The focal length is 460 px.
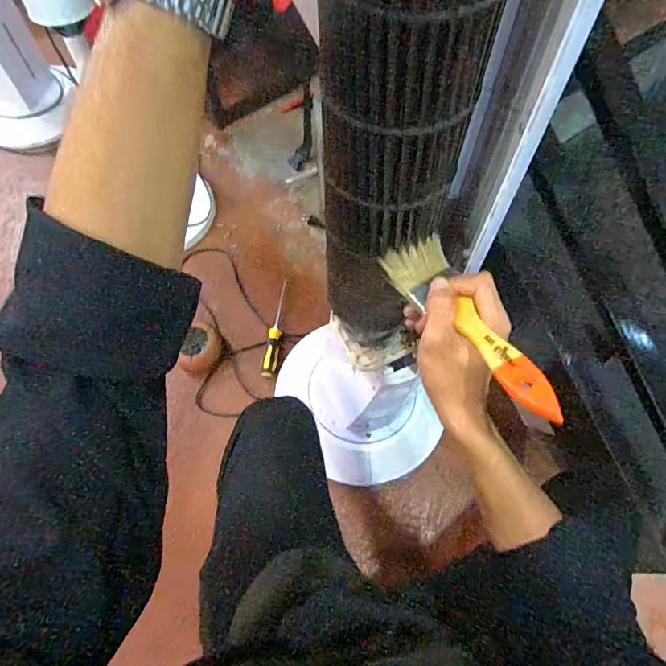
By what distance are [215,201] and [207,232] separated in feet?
0.315

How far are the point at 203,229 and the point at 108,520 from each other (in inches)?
38.11

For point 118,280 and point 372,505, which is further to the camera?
point 372,505

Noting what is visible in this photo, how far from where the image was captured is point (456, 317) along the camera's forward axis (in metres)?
0.365

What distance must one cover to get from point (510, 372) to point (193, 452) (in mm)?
806

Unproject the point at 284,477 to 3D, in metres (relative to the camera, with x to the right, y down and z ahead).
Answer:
(-0.066, 0.196, 0.628)

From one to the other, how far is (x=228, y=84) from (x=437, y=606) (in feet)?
4.284

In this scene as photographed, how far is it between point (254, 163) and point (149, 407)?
110.3cm

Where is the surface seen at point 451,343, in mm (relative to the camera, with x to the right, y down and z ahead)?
(93, 8, 362)

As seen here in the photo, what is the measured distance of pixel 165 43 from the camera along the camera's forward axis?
200 mm

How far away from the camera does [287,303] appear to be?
1.066 m

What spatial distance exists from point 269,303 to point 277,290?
0.038 metres

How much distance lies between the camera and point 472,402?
37.3 centimetres

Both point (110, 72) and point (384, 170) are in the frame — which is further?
point (384, 170)

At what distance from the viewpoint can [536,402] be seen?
297mm

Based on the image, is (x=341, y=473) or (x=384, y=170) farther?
(x=341, y=473)

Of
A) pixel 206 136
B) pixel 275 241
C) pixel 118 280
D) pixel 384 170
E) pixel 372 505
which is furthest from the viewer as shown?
pixel 206 136

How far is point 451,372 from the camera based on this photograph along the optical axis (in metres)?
0.365

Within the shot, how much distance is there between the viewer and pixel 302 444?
0.664 metres

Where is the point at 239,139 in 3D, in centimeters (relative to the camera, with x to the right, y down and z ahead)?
(-26.3, -54.2, 129.8)

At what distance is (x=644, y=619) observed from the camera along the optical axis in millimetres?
821

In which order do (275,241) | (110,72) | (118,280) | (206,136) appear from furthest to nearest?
(206,136), (275,241), (118,280), (110,72)

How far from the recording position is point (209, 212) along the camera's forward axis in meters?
1.173
